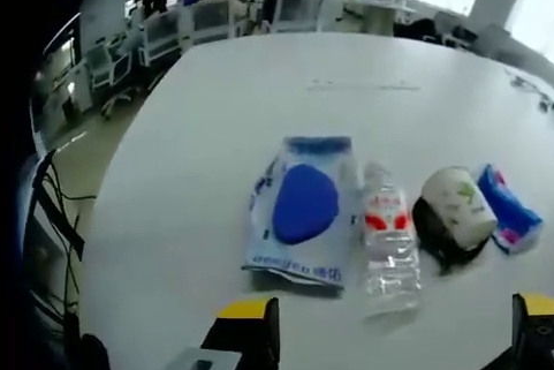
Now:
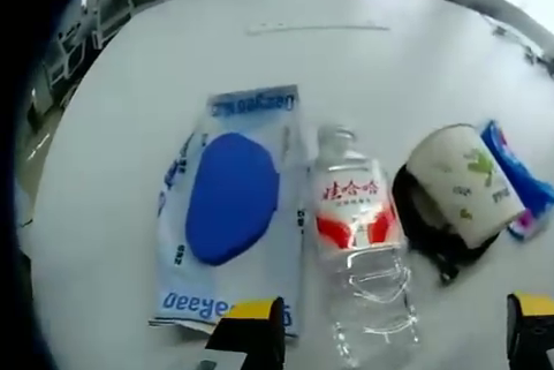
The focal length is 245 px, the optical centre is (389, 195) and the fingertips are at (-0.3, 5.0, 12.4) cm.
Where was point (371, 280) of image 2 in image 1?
[393, 260]
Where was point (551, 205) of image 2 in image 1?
[533, 227]
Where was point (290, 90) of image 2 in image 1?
[345, 140]
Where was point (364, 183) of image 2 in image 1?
[393, 198]
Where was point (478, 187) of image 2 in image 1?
[463, 204]
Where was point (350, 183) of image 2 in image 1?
[385, 198]
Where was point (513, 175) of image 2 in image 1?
[500, 204]
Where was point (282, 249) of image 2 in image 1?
[339, 238]
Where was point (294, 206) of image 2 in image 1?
[349, 213]
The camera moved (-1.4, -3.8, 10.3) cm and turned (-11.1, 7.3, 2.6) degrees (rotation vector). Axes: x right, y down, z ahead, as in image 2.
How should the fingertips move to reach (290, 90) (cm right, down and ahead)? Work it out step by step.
Match in image 1: (345, 140)
Lens distortion: too large to triangulate
Estimated depth ≈ 20.3 cm
Right of the camera ≈ -9.4 cm
Down from the camera ≈ -9.9 cm
From the fingertips = (right, down, depth) − fingertips = (-9.4, -9.9, 20.3) − (-0.3, 5.0, 12.4) = (-9.1, -14.9, 7.9) cm
Is that point where the fingertips would close? no
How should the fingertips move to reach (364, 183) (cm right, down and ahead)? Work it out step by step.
Match in image 1: (393, 198)
Lens distortion: small
Without the rotation = (393, 198) rotated by (11.1, -7.3, -2.6) degrees = (360, 150)
Disparity in y = 150 − 183 = -33 px
Pixels from centre = 150 − 195 = -45 px
Depth = (focal length × move down − pixels from centre × move ahead) ÷ disparity = (245 × (-3.8) − (-45) × 10.3) ÷ (-33) = (-931 − (-463.5)) ÷ (-33) = -467.5 ÷ (-33) = 14.2 cm
Right of the camera = (x − centre x) × depth ÷ focal length = (364 − 389) × 14.2 ÷ 245 = -1.4 cm
Down from the camera = (y − centre y) × depth ÷ focal length = (183 − 195) × 14.2 ÷ 245 = -0.7 cm
From the fingertips = (right, down, depth) − fingertips = (-1.4, -0.7, 14.2) − (-0.3, 5.0, 12.4) = (-1.1, -5.7, 1.8) cm
Is that point where the fingertips would close? no
